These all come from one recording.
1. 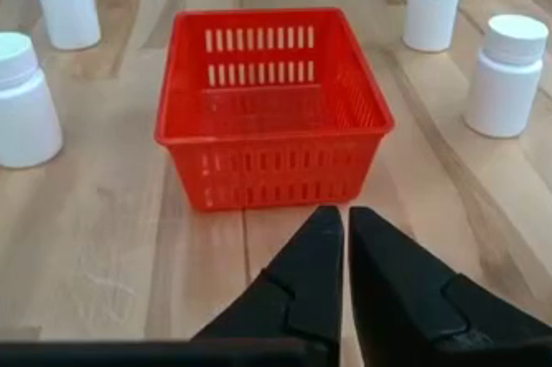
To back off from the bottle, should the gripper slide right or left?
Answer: right
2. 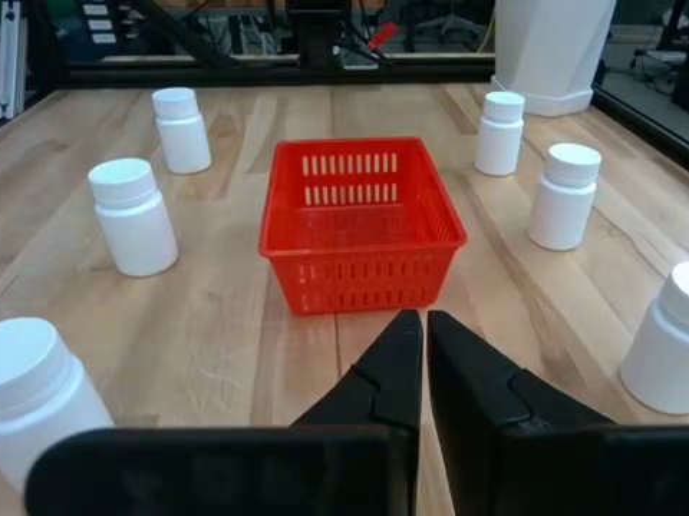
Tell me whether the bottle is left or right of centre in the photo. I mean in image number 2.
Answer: left
